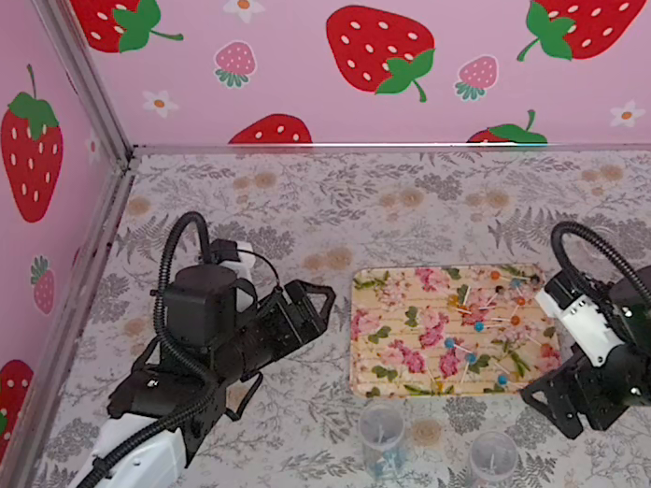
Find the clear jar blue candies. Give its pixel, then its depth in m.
(385, 442), 0.794 m
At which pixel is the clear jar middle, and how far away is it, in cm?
(494, 455), 91.4 cm
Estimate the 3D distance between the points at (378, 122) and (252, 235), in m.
0.305
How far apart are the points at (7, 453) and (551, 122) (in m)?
0.994
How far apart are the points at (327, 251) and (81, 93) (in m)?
0.488
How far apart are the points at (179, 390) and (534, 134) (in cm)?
83.8
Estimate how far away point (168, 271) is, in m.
0.621
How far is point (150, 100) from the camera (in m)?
1.194
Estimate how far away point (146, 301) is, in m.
1.040
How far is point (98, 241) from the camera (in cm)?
116.4
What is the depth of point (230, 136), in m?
1.266
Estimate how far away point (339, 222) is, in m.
1.137
